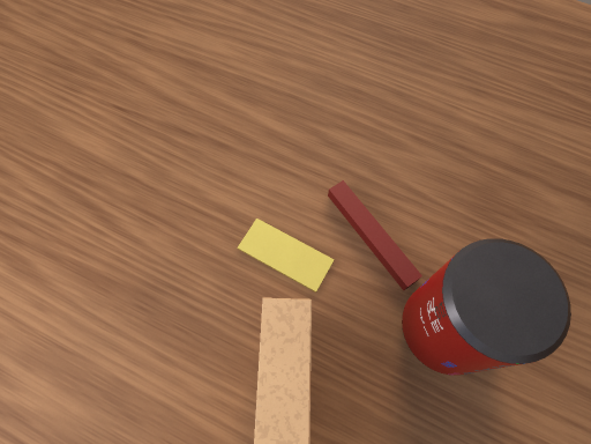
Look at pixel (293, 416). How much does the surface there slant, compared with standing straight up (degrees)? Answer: 90°.
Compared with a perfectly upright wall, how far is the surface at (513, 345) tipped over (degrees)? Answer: 90°.
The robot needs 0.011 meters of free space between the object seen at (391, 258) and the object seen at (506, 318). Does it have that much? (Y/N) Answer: N.
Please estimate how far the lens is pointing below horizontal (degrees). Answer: 67°.
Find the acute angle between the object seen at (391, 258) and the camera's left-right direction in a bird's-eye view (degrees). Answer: 55°.
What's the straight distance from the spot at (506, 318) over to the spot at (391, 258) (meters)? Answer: 0.123 meters.
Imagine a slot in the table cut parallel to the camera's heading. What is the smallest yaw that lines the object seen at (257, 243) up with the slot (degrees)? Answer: 61°.
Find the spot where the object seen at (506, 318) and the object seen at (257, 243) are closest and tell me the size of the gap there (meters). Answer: 0.069 meters.
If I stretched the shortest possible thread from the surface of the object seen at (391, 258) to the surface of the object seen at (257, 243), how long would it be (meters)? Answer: 0.033 meters.
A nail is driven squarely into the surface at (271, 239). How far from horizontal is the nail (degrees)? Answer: 90°.
